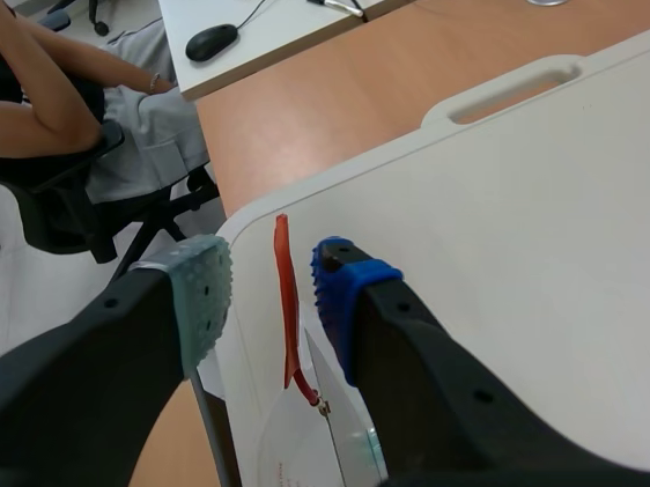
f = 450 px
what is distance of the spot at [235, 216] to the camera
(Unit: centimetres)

35 centimetres.

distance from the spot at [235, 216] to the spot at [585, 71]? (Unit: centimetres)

29 centimetres.

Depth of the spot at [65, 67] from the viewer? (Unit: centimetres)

101 centimetres.

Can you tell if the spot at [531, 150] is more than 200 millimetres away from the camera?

Yes.

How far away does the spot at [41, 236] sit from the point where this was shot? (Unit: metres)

1.06 metres.

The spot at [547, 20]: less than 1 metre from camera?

Yes.

